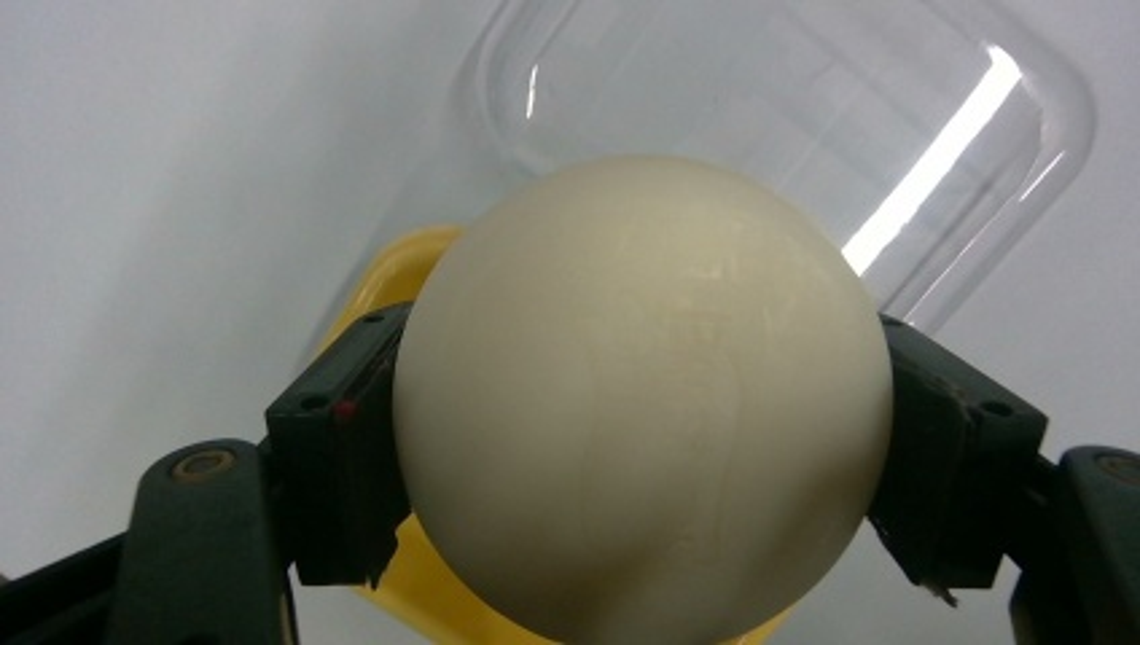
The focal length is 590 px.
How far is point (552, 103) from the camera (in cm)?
15.5
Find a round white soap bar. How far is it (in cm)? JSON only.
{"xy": [643, 369], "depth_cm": 7.0}
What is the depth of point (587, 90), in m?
0.154
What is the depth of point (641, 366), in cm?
7.0
